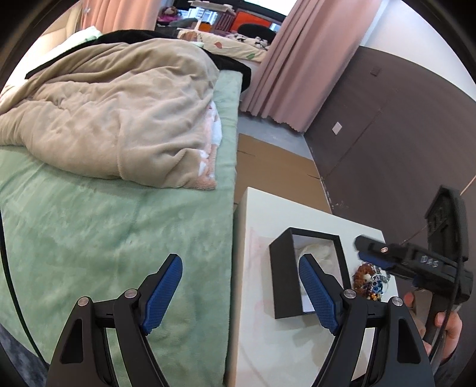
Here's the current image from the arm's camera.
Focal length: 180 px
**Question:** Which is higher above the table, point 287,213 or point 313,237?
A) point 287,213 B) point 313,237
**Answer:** B

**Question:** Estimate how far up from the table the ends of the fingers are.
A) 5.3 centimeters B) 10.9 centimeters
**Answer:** B

